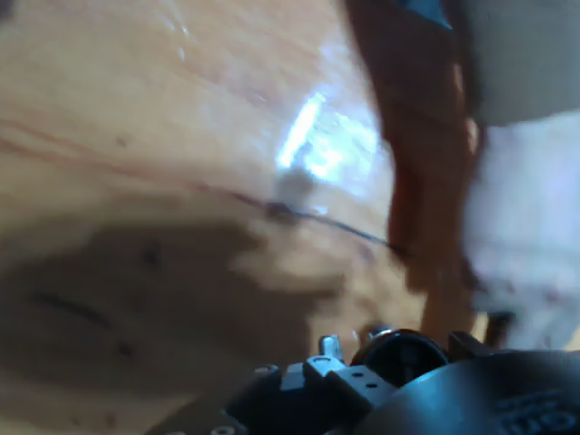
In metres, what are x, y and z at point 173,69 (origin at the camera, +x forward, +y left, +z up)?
(0.417, 0.088, 0.112)

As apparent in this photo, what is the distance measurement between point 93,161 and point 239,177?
0.360 ft

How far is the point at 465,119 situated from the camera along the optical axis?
43.8 centimetres

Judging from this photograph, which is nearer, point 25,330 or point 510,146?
point 510,146

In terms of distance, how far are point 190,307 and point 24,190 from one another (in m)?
0.151

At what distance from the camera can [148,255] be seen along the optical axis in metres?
0.424

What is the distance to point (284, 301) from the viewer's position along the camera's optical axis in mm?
436

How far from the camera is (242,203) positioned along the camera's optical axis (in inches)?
16.84

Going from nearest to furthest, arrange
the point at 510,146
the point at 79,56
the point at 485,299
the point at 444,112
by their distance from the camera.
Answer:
the point at 510,146 → the point at 485,299 → the point at 79,56 → the point at 444,112

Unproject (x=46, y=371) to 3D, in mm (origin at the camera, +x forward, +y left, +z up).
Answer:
(422, 186, -118)

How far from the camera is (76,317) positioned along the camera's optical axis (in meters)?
0.422

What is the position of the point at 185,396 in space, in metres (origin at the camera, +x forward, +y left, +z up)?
(0.433, 0.082, -0.141)

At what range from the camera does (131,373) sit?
428mm

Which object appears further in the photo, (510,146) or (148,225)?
(148,225)

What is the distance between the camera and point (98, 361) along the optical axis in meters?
0.425

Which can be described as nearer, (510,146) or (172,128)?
(510,146)

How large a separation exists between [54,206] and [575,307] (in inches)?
14.06

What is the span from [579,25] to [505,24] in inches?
1.32

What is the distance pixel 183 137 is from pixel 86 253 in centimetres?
11.5

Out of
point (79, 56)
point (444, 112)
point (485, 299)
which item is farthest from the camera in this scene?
point (444, 112)

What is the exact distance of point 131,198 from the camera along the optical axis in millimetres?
420

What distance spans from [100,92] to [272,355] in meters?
0.242

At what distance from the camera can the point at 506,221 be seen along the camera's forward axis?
0.283 m
